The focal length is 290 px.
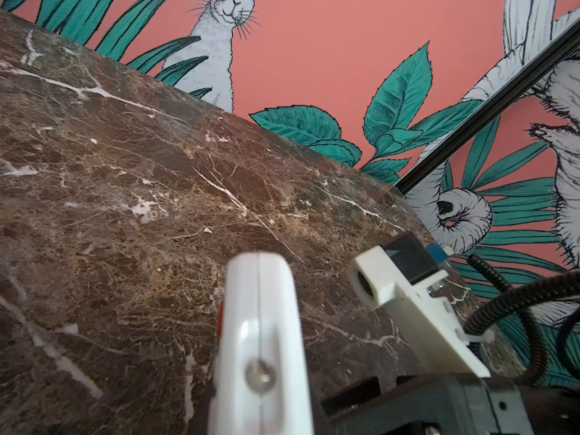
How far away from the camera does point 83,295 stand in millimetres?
177

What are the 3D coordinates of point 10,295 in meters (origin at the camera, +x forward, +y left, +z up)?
(0.151, 0.164, -0.043)

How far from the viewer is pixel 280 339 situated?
65mm

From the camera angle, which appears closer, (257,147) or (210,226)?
(210,226)

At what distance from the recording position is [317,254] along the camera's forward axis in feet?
1.265

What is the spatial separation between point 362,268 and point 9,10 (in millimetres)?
488

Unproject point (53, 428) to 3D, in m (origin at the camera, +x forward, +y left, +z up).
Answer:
(0.134, 0.120, -0.100)

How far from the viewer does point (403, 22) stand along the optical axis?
1.776ft

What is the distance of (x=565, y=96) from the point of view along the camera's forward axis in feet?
2.285

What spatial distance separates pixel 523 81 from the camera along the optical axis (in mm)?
739

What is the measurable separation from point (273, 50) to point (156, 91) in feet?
0.701

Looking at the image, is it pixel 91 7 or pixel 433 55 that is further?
pixel 433 55

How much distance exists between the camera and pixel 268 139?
0.517 metres

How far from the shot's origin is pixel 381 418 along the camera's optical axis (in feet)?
0.421

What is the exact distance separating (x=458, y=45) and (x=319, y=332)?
0.627 meters

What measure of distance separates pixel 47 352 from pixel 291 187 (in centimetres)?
35.5

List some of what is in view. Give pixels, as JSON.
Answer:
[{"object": "remote control", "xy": [259, 322]}]

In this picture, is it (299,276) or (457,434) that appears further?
(299,276)
